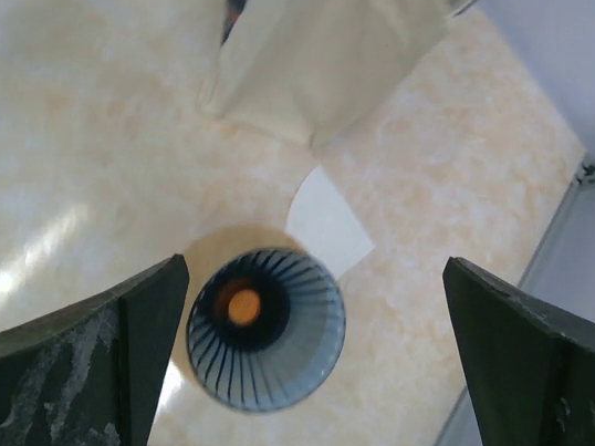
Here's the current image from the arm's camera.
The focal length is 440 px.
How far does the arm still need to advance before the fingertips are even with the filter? approx. 53mm
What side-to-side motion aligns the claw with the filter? left 40mm
